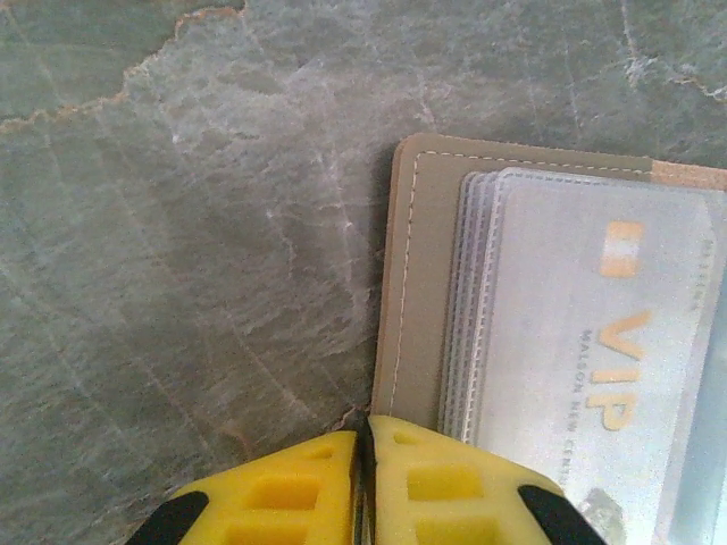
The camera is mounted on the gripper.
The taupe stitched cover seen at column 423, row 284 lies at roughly 8.9 cm from the camera.
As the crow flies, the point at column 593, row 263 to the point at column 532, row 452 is 4.1 cm.
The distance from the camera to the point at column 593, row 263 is 8.7 cm.
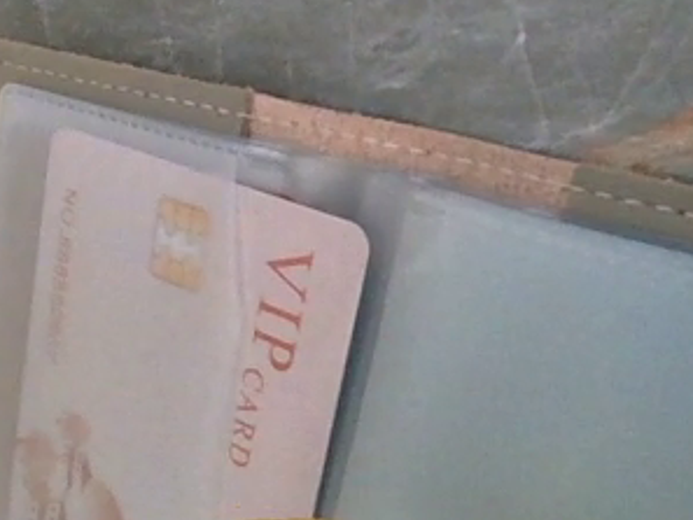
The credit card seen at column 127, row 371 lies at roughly 13.2 cm from the camera.
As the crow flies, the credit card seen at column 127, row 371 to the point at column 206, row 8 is 5.4 cm.
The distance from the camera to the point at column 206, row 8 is 12.8 cm.
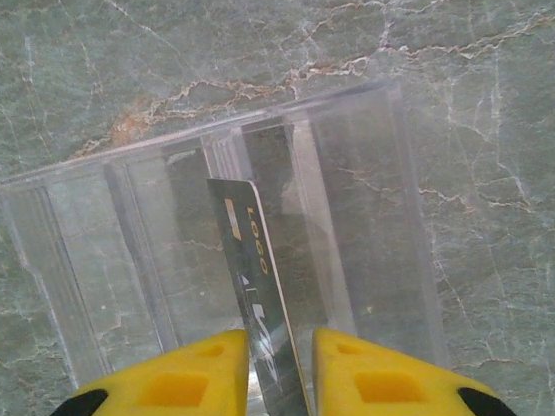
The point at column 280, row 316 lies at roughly 9.3 cm from the camera.
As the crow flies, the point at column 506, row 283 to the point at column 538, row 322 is 2.1 cm.
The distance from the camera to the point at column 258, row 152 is 14.1 cm.
